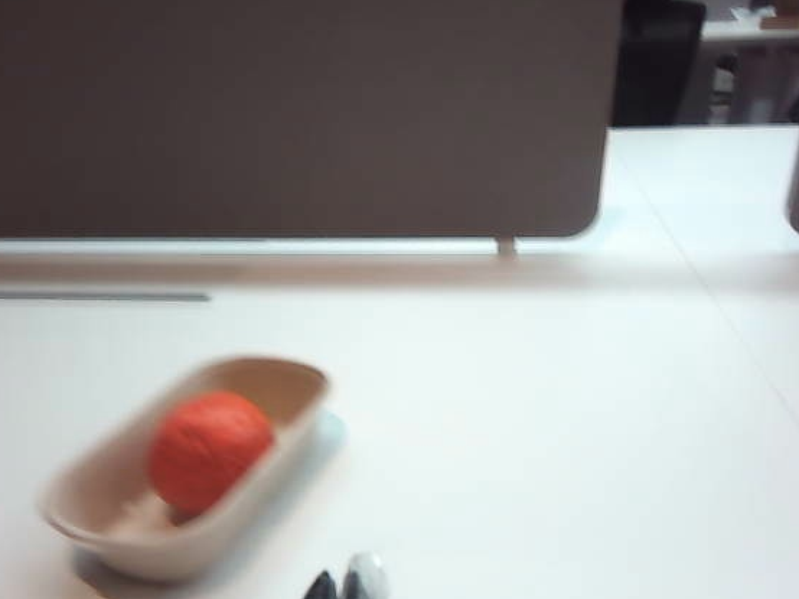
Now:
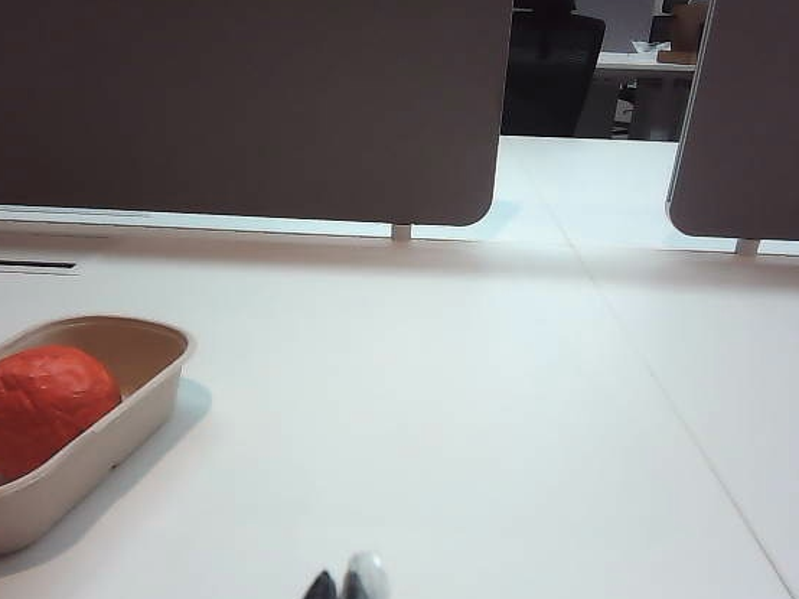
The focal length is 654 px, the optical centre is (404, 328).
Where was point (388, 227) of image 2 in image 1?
[492, 241]
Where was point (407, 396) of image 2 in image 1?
[529, 424]
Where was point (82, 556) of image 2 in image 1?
[255, 586]
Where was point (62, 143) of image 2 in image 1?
[189, 181]
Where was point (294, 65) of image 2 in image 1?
[400, 95]
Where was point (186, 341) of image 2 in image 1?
[324, 379]
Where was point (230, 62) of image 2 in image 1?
[339, 97]
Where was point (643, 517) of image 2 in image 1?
[781, 554]
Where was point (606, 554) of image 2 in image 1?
[745, 593]
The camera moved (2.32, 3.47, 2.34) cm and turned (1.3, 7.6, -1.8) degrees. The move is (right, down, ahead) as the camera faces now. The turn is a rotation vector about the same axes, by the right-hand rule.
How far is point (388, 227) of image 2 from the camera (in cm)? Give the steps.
In image 1: (492, 241)
Lens distortion: small
Corrected for the turn = (492, 241) rotated by (-1.3, -7.6, 1.8) degrees = (407, 258)
Parallax in y = 258 − 227 = 31 px
Pixels from centre = 258 − 328 = -70 px
Depth = (focal length × move down − pixels from centre × move ahead) / parallax = (654 × 3.47 − (-70) × 2.34) / 31 = (2269.38 − (-163.8)) / 31 = 2433.18 / 31 = 78.5 cm
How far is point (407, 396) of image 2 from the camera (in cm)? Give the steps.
In image 1: (529, 424)
Lens distortion: small
Corrected for the turn = (529, 424) rotated by (-1.3, -7.6, 1.8) degrees = (438, 440)
Parallax in y = 440 − 396 = 44 px
Pixels from centre = 440 − 328 = 112 px
Depth = (focal length × move down − pixels from centre × move ahead) / parallax = (654 × 3.47 − 112 × 2.34) / 44 = (2269.38 − 262.08) / 44 = 2007.3 / 44 = 45.6 cm
